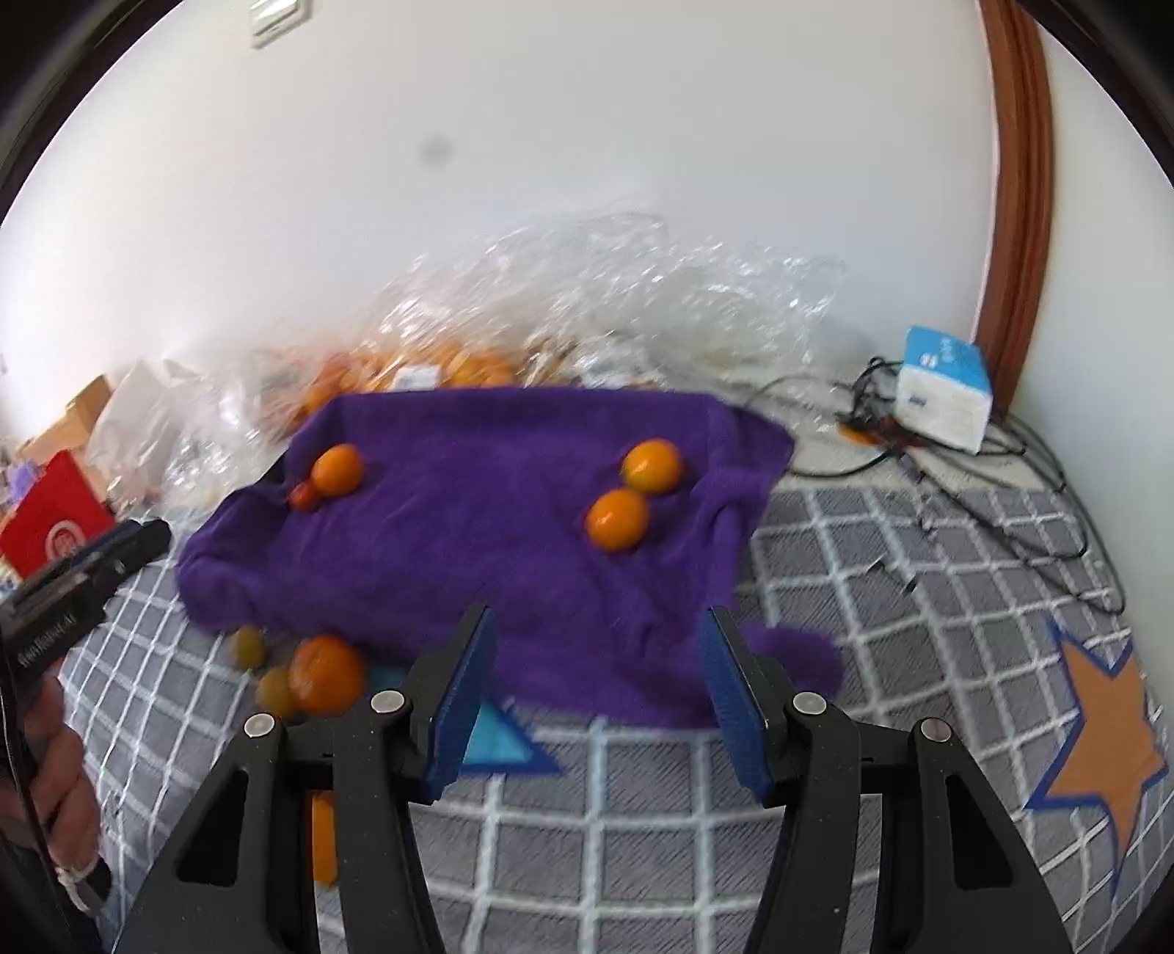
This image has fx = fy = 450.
Would the large orange seen at (328, 677) need a longer hook than the blue-and-white tissue pack seen at (943, 385) to pull it in to the camera? -> no
To slide the blue-and-white tissue pack seen at (943, 385) toward the smaller orange seen at (336, 472), which way should I push it, left or right, from the camera's view? -> left
Suppose a depth-based mist overlay is applied to the picture. Which of the large orange seen at (328, 677) or the smaller orange seen at (336, 472) would be hidden less by the mist? -> the large orange
Which side of the small orange fruit seen at (617, 518), left or right from the camera's view, can a gripper come in from sideways with no risk of bumping the blue-and-white tissue pack seen at (943, 385)? -> left
Suppose the robot is aiming for the large orange seen at (328, 677) but is positioned above the small orange fruit seen at (617, 518) by mistake. To fix this, should it move right or left? -> left
